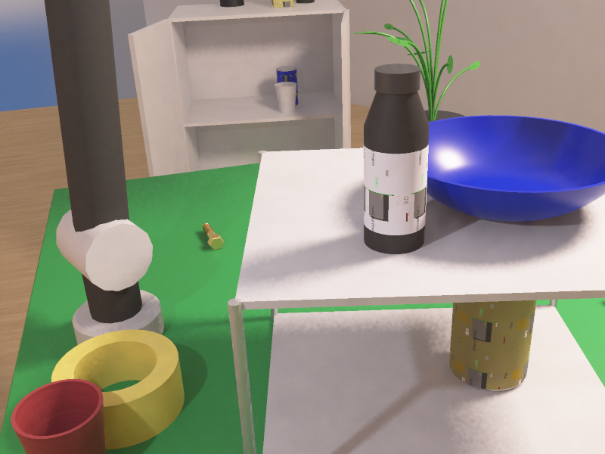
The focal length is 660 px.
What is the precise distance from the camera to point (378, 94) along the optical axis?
431 millimetres

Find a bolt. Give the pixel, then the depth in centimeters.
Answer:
(212, 238), 91.1 centimeters

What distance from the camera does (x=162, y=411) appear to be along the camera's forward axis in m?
0.595

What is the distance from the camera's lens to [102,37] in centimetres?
59.6

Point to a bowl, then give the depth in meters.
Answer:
(514, 166), 0.582 meters

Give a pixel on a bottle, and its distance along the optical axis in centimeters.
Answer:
(395, 162), 43.4 centimeters

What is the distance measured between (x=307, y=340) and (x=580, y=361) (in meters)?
0.277

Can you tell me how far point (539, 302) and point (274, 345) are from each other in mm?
315

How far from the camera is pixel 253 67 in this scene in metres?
2.236

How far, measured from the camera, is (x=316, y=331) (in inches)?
28.41

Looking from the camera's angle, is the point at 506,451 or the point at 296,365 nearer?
the point at 506,451

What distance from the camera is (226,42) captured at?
219.4cm

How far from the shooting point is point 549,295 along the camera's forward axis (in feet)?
1.352

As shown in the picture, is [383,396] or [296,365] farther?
[296,365]

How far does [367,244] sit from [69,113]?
31.9 cm

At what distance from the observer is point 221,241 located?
91.7cm

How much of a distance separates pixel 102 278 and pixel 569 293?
0.443 metres

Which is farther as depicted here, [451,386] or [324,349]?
[324,349]

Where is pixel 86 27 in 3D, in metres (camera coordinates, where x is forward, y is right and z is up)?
(0.583, -0.191, 0.177)

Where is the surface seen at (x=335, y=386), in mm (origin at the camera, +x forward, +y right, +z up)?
(638, 32, -154)
